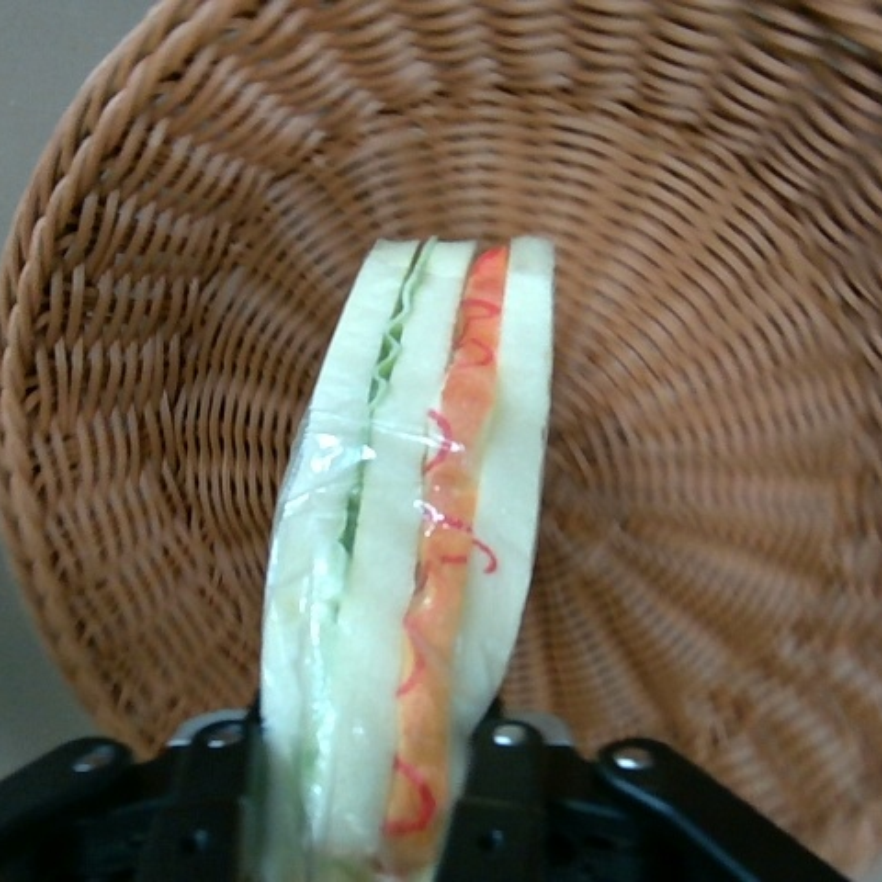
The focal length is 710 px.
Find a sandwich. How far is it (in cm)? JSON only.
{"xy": [403, 542], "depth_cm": 13.3}
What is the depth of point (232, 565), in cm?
24.2
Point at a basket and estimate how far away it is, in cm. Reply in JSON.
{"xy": [774, 188], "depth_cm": 19.5}
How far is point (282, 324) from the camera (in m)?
0.224
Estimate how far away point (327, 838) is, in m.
0.116
